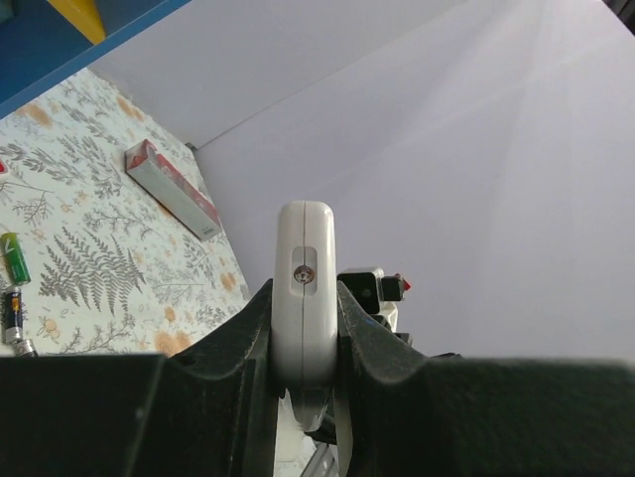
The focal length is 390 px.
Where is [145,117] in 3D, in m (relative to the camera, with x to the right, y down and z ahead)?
(-0.315, -0.237, 0.740)

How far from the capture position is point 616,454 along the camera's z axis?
2.9 centimetres

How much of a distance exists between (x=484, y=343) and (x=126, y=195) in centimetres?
68.3

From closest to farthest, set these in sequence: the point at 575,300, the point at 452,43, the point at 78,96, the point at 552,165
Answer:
the point at 78,96
the point at 575,300
the point at 552,165
the point at 452,43

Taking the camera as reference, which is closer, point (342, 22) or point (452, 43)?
point (342, 22)

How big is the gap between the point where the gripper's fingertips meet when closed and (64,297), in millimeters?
288

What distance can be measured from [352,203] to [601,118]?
21.09 inches

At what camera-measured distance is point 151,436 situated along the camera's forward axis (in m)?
0.030

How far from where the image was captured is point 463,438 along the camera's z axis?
3.0 cm

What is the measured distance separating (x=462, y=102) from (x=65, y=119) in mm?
762

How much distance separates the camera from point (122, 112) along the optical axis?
2.127 feet

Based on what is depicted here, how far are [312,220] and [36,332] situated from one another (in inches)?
11.47

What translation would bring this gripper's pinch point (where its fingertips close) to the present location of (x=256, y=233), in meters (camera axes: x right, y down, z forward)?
(-0.121, -0.039, 0.750)

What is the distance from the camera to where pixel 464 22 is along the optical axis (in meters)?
0.896

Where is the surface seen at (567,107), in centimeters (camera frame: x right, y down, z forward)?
(54.0, -28.1, 80.7)

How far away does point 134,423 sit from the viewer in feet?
0.099

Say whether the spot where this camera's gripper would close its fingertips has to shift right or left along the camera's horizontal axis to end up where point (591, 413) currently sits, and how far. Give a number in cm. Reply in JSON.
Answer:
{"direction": "right", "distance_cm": 2.4}

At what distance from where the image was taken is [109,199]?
1.587 feet

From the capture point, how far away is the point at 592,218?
2.474 feet

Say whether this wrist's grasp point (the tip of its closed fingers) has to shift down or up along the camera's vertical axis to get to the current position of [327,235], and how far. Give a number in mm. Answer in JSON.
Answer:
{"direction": "up", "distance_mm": 20}

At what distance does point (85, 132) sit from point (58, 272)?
0.244 metres

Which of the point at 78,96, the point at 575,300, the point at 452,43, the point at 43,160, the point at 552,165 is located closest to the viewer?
the point at 43,160

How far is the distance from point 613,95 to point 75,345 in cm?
102.3

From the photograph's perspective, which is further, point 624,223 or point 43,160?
point 624,223

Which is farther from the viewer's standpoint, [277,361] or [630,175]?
[630,175]

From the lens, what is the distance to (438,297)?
0.787m

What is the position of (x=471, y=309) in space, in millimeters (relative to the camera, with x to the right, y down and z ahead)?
(322, 134, 769)
